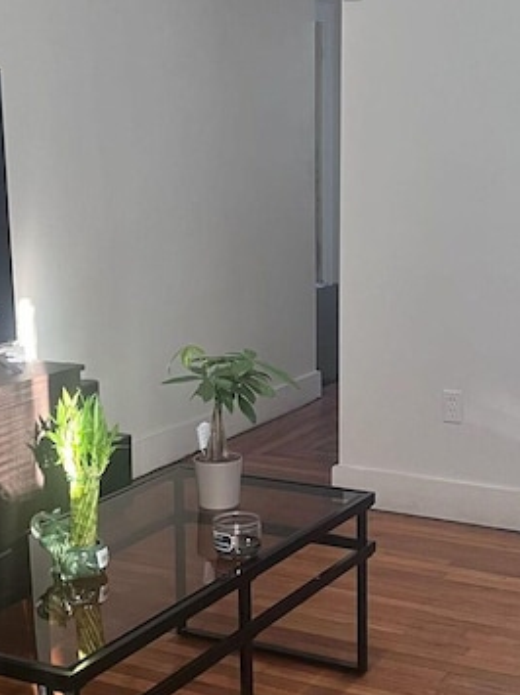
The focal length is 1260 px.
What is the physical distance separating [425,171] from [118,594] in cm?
216

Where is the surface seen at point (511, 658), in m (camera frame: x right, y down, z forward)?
(0.63, 0.78, 3.12)

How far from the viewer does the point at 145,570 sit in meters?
2.59

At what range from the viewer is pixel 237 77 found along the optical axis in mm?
5214

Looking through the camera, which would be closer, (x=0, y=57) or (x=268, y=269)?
(x=0, y=57)

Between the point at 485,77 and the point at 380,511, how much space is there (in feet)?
4.92

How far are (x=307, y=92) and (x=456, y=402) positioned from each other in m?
2.10

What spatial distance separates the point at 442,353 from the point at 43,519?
198 cm

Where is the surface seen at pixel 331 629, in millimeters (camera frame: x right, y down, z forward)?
(190, 749, 3336)

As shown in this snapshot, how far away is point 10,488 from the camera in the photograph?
3.51m

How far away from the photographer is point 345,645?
10.6 ft

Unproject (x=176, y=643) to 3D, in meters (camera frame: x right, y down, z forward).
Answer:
(-0.21, 0.75, 3.20)

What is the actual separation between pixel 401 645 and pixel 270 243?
2669 millimetres

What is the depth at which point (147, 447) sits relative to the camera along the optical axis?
4.84m

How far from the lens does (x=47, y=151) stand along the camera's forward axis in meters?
4.21

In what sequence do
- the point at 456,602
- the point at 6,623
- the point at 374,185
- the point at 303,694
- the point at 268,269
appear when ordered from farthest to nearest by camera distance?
the point at 268,269
the point at 374,185
the point at 456,602
the point at 303,694
the point at 6,623

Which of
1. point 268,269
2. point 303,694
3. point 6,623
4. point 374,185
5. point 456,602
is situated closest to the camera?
point 6,623

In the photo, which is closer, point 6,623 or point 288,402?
point 6,623

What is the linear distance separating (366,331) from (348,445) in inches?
16.3

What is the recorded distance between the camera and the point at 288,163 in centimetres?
565

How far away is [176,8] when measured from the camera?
4.82 m

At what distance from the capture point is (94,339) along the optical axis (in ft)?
14.8

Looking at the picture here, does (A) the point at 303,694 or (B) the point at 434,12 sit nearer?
(A) the point at 303,694
